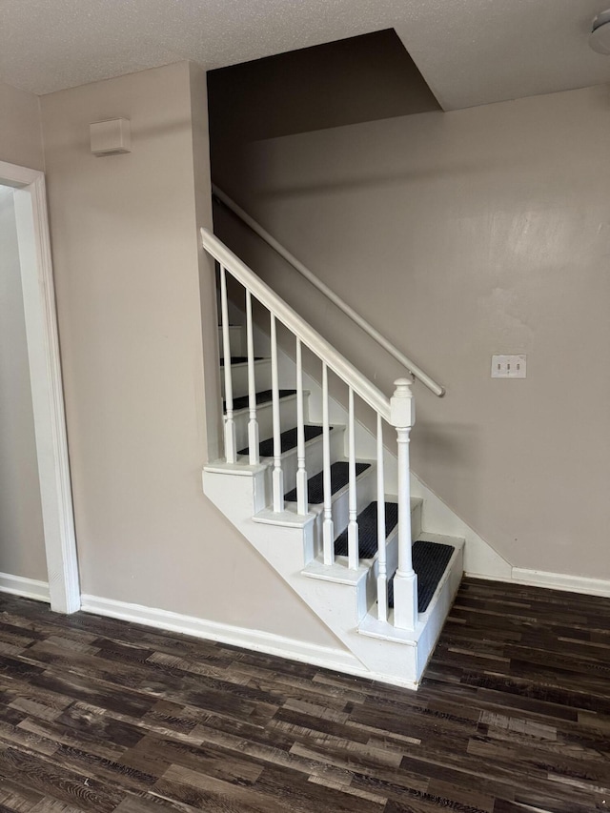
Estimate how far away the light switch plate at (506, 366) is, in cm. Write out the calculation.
Edges: (490, 366), (526, 366)
Physical size ~ 17.6 cm
Size in the image = 526 - 490 = 36 px
Focal length ~ 570 px
Distance from the camera = focal length * physical size / size in the image = 570 * 17.6 / 36 = 278.7 cm
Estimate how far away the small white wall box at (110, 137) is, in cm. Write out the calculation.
Edges: (89, 137), (131, 137)
Physical size ~ 17.1 cm
Size in the image = 131 - 89 = 42 px
Distance from the camera = focal length * physical size / size in the image = 570 * 17.1 / 42 = 232.1 cm
